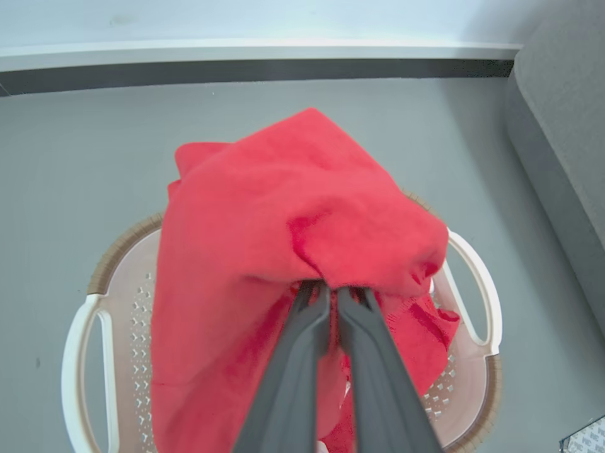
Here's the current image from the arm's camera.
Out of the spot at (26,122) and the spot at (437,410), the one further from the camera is the spot at (26,122).
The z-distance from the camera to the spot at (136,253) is 25cm.
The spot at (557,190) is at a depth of 40cm.
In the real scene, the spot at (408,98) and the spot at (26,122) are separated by 59cm, point to point.
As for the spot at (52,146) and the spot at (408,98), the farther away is the spot at (408,98).
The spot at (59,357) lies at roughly 33cm from the camera.
